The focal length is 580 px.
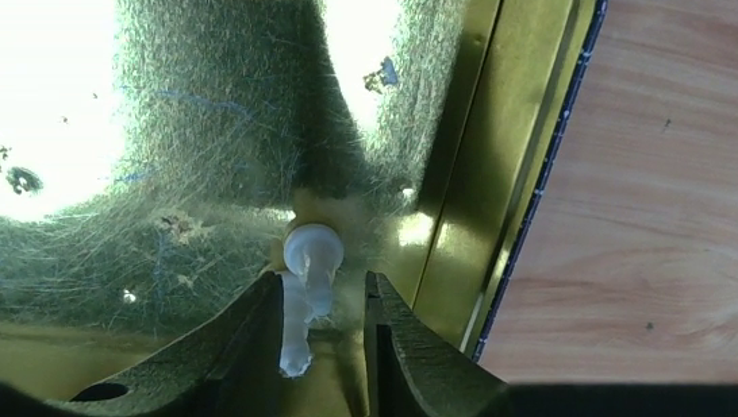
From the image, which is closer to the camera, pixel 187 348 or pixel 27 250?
pixel 187 348

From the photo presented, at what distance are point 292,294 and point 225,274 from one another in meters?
0.023

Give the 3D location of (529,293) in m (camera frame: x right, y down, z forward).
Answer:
(0.056, 0.030, 0.207)

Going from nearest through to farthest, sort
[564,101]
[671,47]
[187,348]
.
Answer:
[187,348]
[564,101]
[671,47]

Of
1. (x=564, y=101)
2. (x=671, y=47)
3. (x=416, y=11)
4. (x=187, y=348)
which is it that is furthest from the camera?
(x=671, y=47)

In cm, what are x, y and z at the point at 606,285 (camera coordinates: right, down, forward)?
(8.5, 2.8, 21.1)

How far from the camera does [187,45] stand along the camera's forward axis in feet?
0.485

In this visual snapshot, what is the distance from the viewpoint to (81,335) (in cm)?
18.0

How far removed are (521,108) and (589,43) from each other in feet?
0.090

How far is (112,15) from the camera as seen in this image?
0.465 ft

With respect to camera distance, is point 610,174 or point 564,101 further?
point 610,174

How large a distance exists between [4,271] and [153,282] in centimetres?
4.3

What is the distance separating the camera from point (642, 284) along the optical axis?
0.703ft

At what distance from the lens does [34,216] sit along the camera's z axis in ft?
0.526

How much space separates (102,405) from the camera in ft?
0.204

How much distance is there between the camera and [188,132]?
6.21 inches

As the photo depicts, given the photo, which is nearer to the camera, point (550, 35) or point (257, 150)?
point (550, 35)

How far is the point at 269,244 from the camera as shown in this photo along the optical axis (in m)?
0.177

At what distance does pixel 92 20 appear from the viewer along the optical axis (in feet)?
0.464

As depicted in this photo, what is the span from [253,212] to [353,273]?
38mm

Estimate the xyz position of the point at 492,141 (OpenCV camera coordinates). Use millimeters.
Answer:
(32, -18, 154)

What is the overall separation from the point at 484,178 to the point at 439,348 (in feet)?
0.236

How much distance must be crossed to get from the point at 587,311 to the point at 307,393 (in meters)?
0.106
